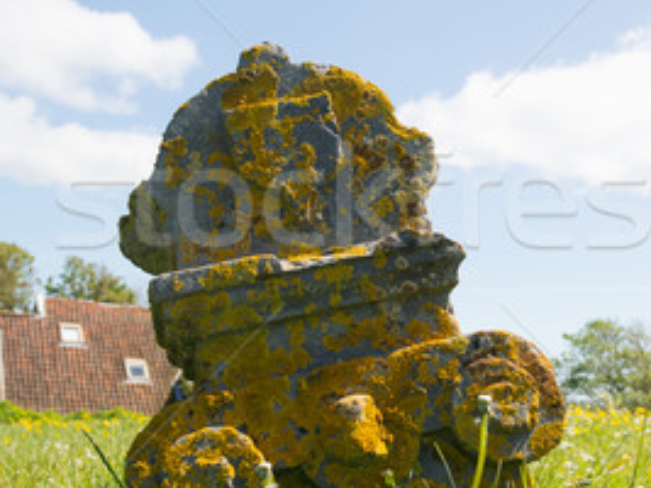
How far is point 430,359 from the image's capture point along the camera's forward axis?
11.6ft

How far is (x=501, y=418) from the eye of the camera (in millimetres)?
3316

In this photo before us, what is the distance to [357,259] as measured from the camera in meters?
3.67

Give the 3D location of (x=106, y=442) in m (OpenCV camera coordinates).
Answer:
(-2.25, 2.05, 9.55)

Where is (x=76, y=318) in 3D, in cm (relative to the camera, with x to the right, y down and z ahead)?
(-982, 293, 3646)

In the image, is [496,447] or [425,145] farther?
[425,145]

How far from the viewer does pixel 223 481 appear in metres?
3.33

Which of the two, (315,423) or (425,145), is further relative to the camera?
(425,145)

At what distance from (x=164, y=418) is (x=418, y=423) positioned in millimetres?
1070

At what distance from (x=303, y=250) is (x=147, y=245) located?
0.75 m

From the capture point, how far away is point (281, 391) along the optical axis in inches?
144

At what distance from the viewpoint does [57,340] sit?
35.8 meters

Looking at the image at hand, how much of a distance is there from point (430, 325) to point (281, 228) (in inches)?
33.4

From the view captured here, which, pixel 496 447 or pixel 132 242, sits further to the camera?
pixel 132 242

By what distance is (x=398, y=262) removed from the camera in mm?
3684

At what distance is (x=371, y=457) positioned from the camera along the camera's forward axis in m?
3.40

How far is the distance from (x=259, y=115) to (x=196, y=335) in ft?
3.69

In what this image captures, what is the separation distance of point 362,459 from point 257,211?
51.5 inches

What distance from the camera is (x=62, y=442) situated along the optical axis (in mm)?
9742

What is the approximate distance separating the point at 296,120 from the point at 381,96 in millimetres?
469

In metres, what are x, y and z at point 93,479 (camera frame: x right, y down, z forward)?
(-1.56, 1.59, 6.28)
